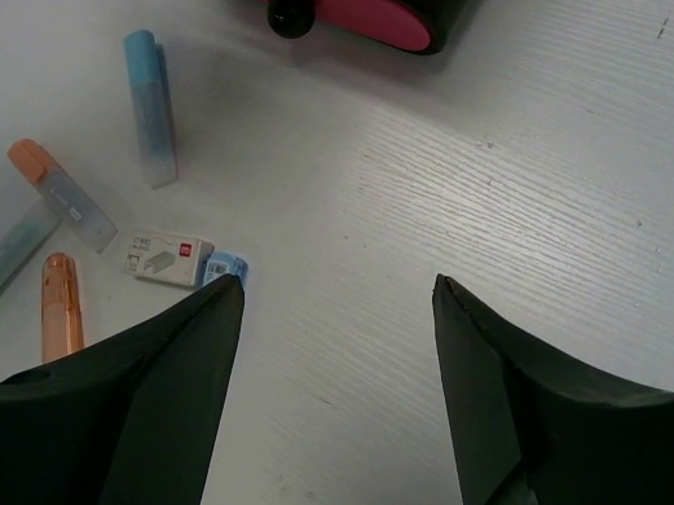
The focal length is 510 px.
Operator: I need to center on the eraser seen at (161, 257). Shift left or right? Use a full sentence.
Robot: The eraser seen at (161, 257) is positioned to the gripper's left.
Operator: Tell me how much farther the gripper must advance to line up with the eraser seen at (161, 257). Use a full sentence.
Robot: In the pointing direction, the distance still to close between the jaws and the eraser seen at (161, 257) is 0.111 metres.
